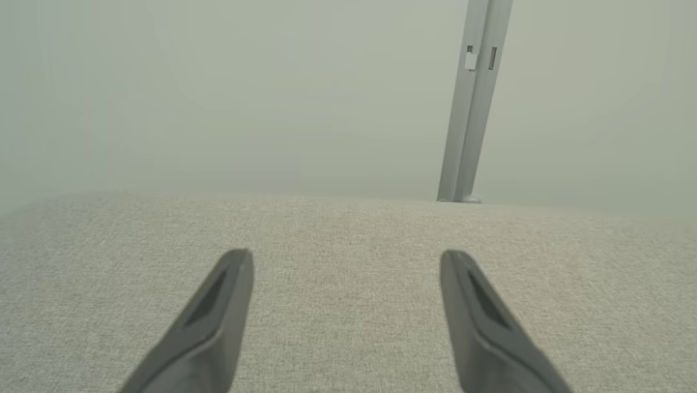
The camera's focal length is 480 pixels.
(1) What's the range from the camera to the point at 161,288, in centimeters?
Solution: 34.1 cm.
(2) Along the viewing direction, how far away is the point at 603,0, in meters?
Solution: 0.781 m.
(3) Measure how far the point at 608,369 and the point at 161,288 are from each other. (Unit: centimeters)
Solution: 30.9 cm.
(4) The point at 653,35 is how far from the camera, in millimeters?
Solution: 805 mm.
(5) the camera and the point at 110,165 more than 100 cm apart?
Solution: Nope.
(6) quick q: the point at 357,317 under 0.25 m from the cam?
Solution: Nope.
